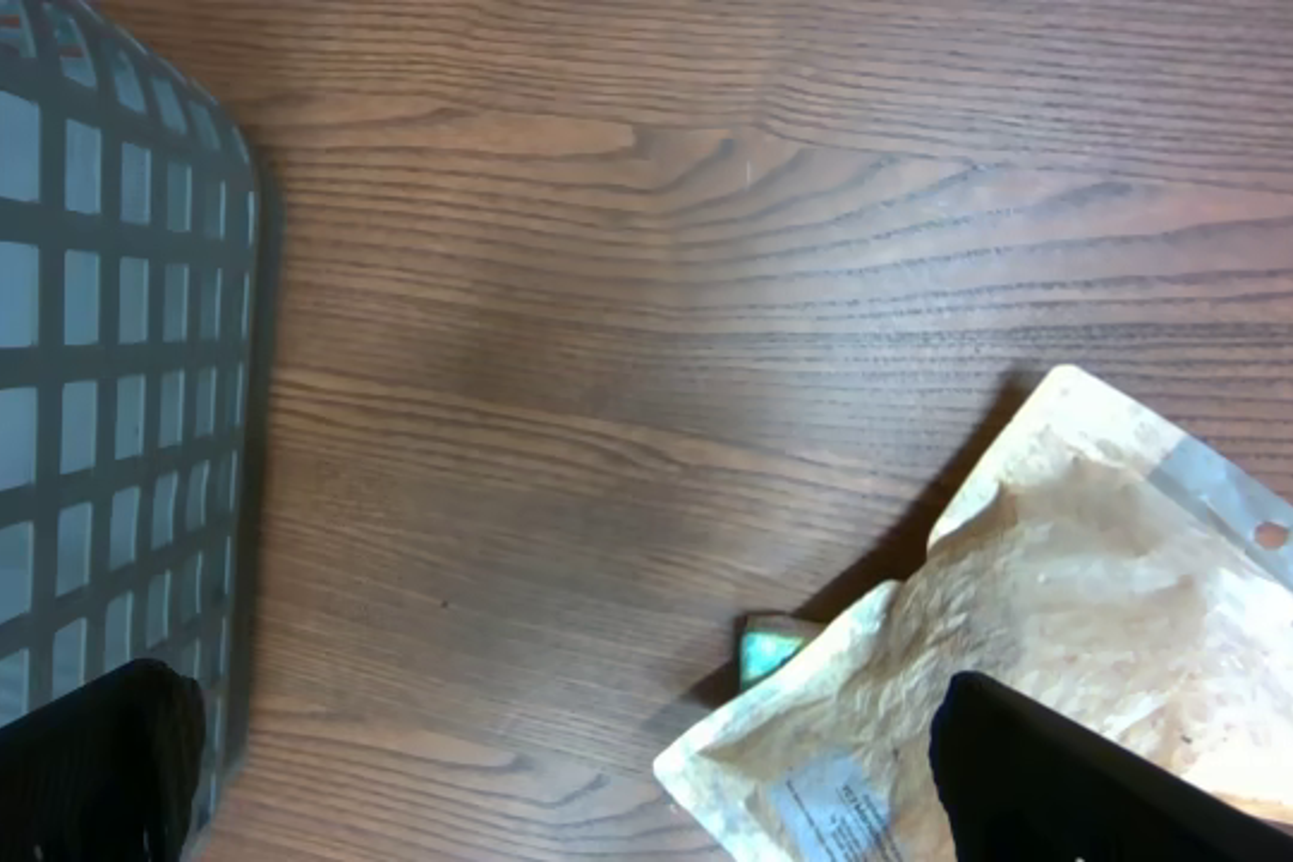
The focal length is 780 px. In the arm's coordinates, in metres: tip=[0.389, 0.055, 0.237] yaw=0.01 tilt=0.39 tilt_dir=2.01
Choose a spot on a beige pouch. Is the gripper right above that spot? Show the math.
Beige pouch: pixel (1117, 575)
Spot straight below the gripper: (652, 457)
Error right in the image ~ 0.146 m
Error up in the image ~ -0.021 m
Image right, in the arm's axes = (cos(yaw), sin(yaw)) = (cos(0.01), sin(0.01)) = (1.000, 0.010)
Image up, in the arm's axes = (-sin(yaw), cos(yaw)) = (-0.010, 1.000)
Move = error right * image right + error up * image up = 0.146 * (1.000, 0.010) + (-0.021) * (-0.010, 1.000) = (0.146, -0.020) m
Target = tip + move = (0.389, 0.055) + (0.146, -0.020) = (0.535, 0.035) m
Distance to move = sqrt(0.146**2 + (-0.020)**2) = 0.147 m
Lined up (within 0.02 m)? 0.147 >= 0.02, so no
